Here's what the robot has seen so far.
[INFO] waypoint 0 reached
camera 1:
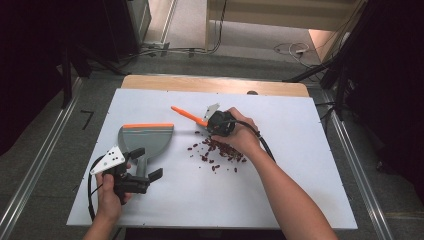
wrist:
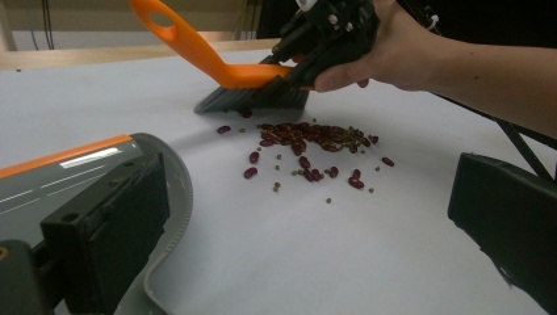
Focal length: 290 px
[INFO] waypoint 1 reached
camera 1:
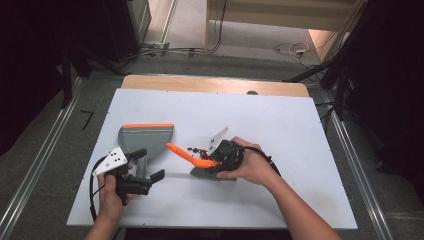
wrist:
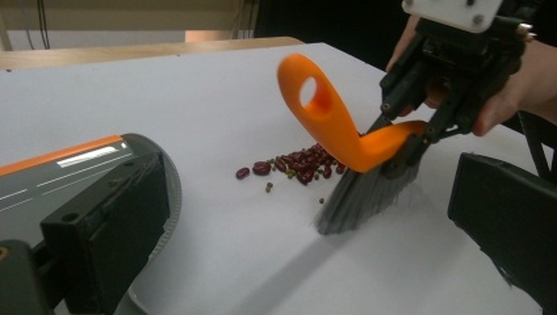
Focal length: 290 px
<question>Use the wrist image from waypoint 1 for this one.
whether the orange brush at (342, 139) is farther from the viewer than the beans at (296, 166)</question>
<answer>No</answer>
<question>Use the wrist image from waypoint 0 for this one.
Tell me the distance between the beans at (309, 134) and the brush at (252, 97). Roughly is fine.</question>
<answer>Around 8 cm</answer>
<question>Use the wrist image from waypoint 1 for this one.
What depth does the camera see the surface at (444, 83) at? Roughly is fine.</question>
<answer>Around 23 cm</answer>
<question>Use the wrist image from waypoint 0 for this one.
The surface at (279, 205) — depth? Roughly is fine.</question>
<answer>Around 23 cm</answer>
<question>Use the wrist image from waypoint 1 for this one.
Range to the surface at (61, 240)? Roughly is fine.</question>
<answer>Around 6 cm</answer>
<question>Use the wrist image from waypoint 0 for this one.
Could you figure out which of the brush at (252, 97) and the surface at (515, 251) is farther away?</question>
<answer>The brush at (252, 97)</answer>
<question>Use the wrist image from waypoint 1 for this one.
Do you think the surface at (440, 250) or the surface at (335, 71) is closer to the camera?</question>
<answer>The surface at (440, 250)</answer>
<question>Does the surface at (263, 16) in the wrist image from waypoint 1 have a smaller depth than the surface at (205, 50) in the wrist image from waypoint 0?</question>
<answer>No</answer>
